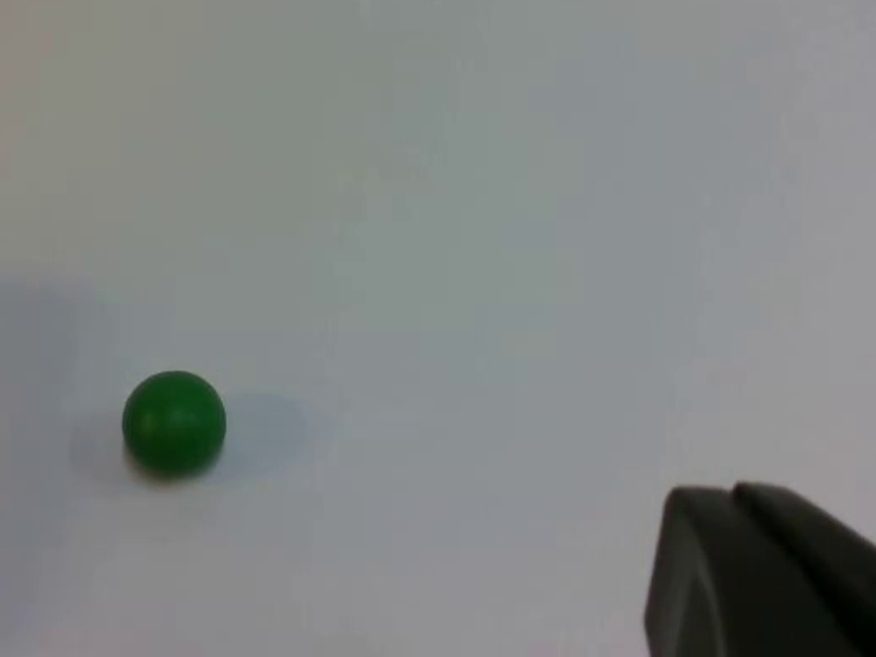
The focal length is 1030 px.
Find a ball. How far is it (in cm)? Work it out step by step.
Pixel: (172, 421)
Edges: (175, 371), (175, 479)
Size in the image = 479 - 371 = 108 px
Real size ≈ 4.4 cm
Distance = focal length · real size / size in the image = 1030 · 4.4 / 108 = 42.0 cm
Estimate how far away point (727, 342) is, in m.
0.47
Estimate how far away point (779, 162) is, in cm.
54.6
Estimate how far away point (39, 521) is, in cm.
43.7
